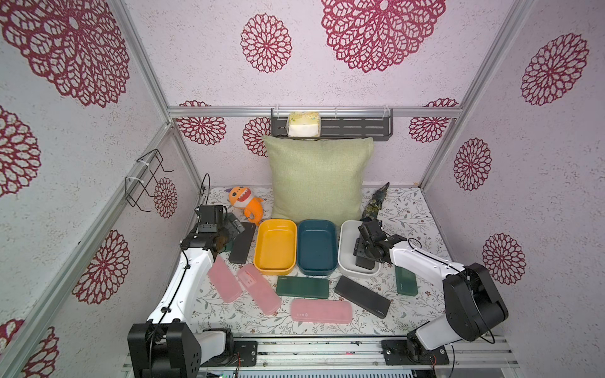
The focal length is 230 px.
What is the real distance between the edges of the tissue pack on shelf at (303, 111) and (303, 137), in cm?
10.4
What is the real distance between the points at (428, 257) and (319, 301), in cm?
45.7
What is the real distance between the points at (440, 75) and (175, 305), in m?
1.098
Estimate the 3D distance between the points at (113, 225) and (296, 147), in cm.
62.7
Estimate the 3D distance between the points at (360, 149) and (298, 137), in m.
0.241
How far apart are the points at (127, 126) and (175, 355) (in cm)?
71.5
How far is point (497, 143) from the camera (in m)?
0.812
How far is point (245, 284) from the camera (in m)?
0.889
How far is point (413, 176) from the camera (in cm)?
124.6
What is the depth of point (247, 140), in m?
1.070
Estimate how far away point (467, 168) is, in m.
0.961
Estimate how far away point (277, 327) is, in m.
0.811
